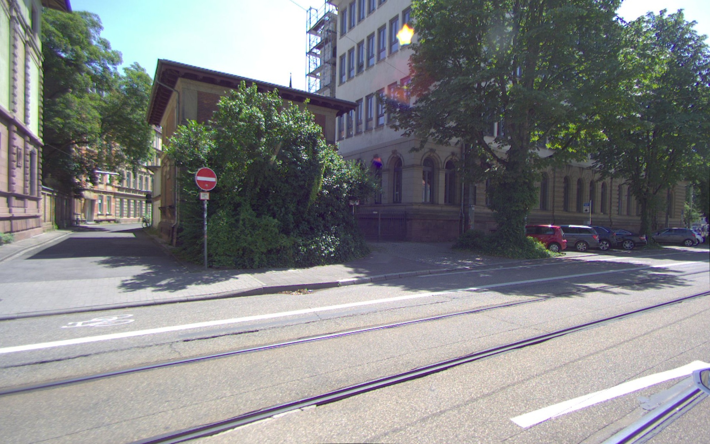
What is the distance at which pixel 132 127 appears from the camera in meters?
30.0

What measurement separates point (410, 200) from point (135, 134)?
86.4 ft

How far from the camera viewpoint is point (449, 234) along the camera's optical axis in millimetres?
24439

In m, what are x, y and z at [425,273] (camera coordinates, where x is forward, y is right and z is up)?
(10.01, 1.85, -1.29)

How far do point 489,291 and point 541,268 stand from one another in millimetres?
4928

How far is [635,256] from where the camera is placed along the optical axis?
16.2 metres

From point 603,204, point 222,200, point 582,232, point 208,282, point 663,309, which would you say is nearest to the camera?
point 663,309

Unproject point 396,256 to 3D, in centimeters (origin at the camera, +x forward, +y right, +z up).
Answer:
(1359, 145, -113)

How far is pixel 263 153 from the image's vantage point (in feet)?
37.6

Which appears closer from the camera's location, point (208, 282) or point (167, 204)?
point (208, 282)

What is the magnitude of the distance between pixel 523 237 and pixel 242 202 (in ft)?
43.8

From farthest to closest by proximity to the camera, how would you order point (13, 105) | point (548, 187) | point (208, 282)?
1. point (548, 187)
2. point (13, 105)
3. point (208, 282)

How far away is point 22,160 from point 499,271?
21160 mm

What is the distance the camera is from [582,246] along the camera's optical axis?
2190cm

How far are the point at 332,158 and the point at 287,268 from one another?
5.32 meters

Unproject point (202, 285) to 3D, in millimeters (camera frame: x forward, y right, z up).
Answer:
(7851, -3349, -1255)

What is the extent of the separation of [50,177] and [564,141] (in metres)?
33.2

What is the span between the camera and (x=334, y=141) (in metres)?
13.7

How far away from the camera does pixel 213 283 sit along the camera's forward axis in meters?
8.04

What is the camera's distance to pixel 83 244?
505 inches

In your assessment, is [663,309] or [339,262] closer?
[663,309]

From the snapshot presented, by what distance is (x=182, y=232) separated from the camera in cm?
1257
